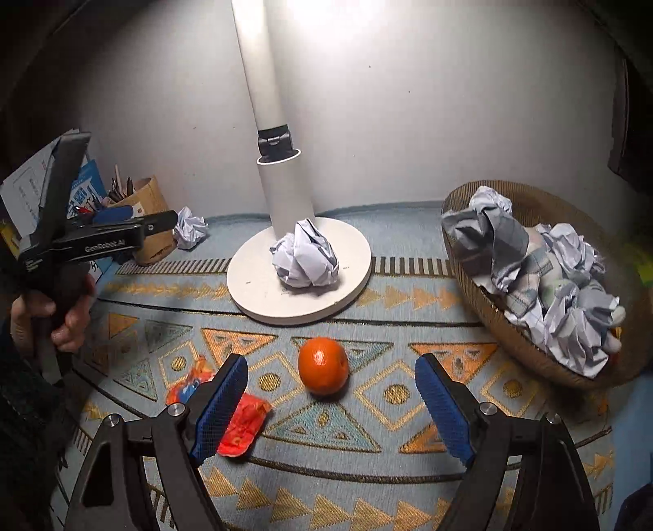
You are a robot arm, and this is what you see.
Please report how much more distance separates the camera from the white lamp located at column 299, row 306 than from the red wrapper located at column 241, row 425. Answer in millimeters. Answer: Looks like 69 millimeters.
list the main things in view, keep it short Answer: crumpled paper, bowl, orange fruit, red wrapper, white stand, patterned cloth, gripper, hand
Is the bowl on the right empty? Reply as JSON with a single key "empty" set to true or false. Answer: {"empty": false}
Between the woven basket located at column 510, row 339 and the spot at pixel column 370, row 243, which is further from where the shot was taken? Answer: It would be the spot at pixel column 370, row 243.
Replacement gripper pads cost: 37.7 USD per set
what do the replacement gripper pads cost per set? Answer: The replacement gripper pads cost 37.7 USD per set.
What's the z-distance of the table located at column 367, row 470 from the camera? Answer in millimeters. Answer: The table located at column 367, row 470 sits about 136 millimeters away.
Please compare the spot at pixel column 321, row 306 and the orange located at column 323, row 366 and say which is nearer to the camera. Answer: Closer: the orange located at column 323, row 366
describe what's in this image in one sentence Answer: A gripper with blue pads reaches over a patterned cloth holding a round orange fruit, a red wrapper, crumpled paper and a bowl full of paper balls, with a hand holding a black device at the left.
